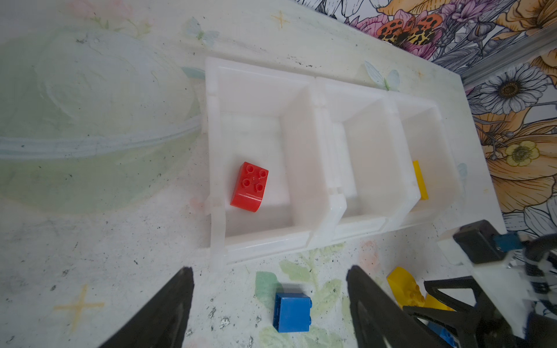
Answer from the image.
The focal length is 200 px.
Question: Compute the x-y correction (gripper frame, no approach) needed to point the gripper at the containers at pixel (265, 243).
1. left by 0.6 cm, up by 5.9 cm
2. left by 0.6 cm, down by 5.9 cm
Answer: 2

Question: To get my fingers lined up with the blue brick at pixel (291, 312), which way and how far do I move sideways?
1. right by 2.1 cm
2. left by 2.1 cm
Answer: 1

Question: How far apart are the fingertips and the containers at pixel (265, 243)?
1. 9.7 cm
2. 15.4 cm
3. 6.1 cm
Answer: 1

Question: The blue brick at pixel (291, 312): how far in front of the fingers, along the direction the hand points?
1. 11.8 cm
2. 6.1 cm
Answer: 2

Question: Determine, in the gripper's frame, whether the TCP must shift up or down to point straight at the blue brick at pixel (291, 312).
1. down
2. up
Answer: 1

